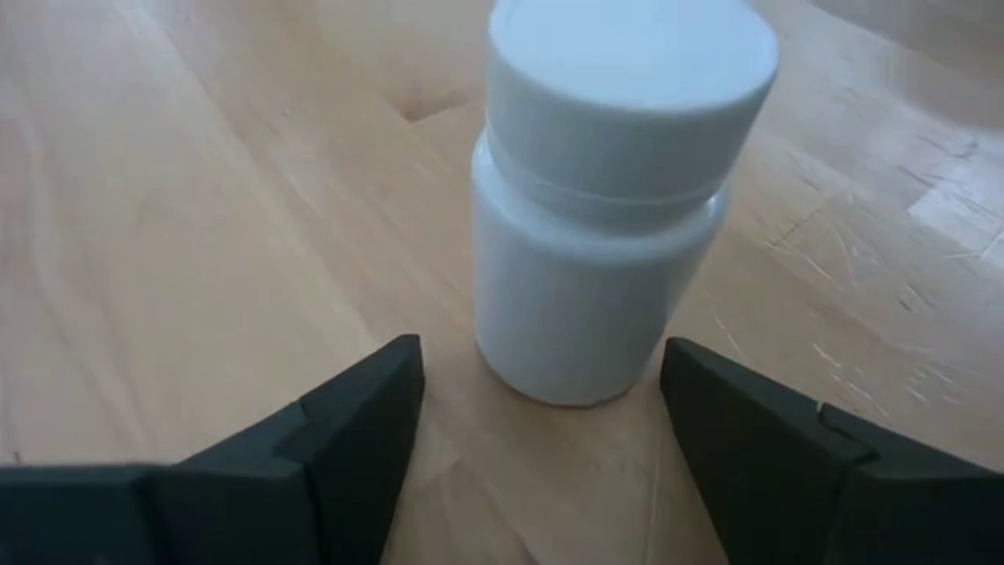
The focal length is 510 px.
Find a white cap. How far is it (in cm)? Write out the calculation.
Pixel: (629, 79)
Edges: (488, 101), (763, 101)
Size in pixels = 763 - 488 = 275 px
Real size: about 3.3 cm
Distance from the camera = focal length * real size / size in pixels = 510 * 3.3 / 275 = 6.1 cm
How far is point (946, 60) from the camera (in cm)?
21.0
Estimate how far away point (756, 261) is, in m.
0.138
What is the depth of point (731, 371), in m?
0.087
